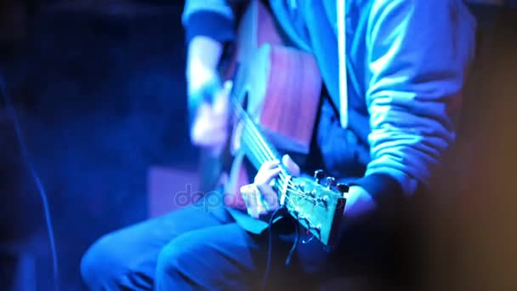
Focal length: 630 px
required jaw opening for the guitar neck (m):
0.06
the guitar headstock vs the guitar neck nearer:
guitar headstock
